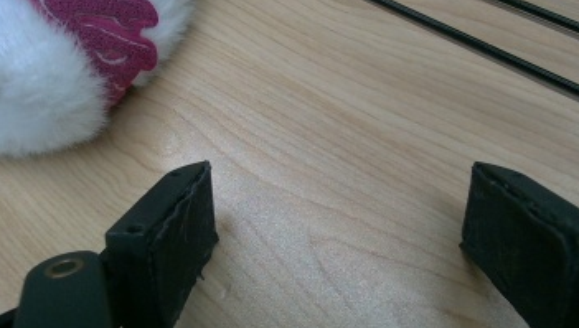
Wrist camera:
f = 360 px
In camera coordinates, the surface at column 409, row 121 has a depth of 121 mm.
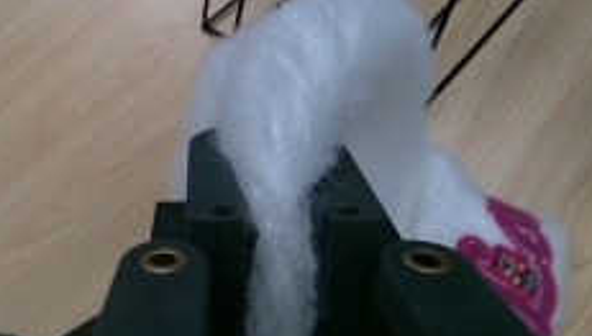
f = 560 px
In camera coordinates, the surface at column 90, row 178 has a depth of 322 mm.
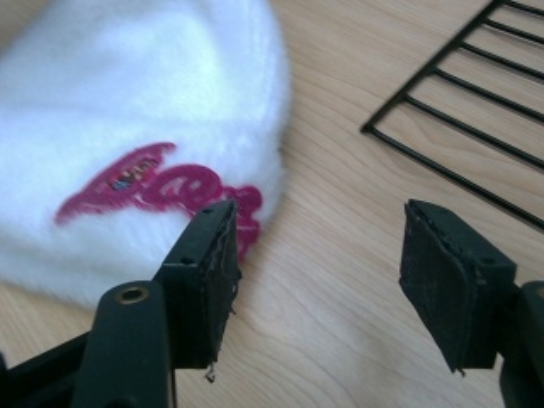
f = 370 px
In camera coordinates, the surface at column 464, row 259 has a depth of 72 mm.
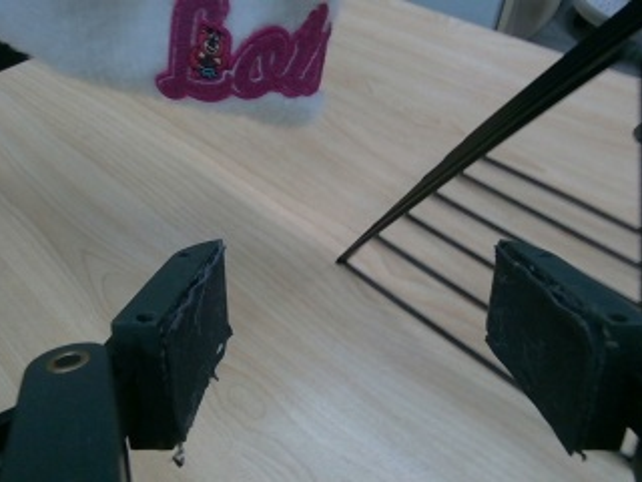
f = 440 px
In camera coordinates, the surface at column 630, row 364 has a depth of 66 mm.
